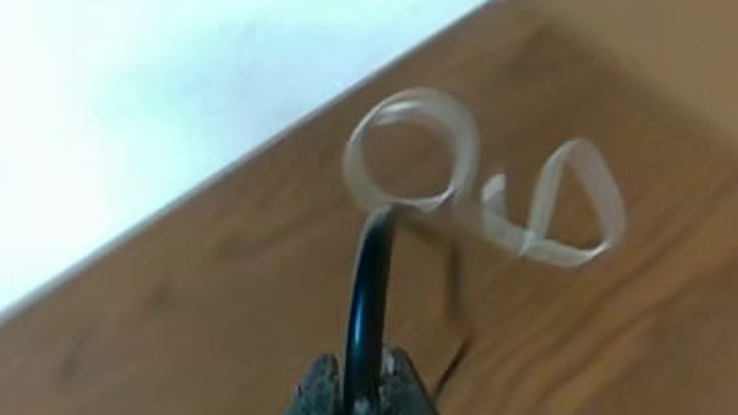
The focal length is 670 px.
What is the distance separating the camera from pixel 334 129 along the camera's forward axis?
63.4 centimetres

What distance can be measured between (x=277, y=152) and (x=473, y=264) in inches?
8.57

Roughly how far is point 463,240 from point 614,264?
0.118m

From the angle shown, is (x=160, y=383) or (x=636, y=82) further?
(x=636, y=82)

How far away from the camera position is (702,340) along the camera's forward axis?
19.05 inches

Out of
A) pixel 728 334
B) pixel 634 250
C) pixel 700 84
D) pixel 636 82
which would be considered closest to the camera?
pixel 728 334

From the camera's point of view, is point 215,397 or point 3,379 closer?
point 215,397

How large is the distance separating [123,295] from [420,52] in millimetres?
367

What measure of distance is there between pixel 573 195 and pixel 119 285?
399mm

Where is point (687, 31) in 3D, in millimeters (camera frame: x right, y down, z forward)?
(261, -144, 546)

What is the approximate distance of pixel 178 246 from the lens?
592 mm

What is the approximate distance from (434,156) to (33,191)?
0.337 meters

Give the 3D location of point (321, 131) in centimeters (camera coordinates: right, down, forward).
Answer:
(-4.6, -7.3, 63.6)

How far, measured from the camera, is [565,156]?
1.905 feet

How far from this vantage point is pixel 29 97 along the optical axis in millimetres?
458

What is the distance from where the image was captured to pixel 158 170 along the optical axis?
57.6 centimetres

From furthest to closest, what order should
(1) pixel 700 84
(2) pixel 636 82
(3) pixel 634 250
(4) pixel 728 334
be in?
(2) pixel 636 82, (1) pixel 700 84, (3) pixel 634 250, (4) pixel 728 334

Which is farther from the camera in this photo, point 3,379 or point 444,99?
point 444,99

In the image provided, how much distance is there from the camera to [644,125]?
0.585 meters

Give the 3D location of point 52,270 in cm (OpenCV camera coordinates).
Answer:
(-28.1, 5.6, 57.9)

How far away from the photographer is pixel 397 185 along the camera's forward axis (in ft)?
1.942

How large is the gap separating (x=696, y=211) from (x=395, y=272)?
9.60 inches

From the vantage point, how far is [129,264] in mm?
589
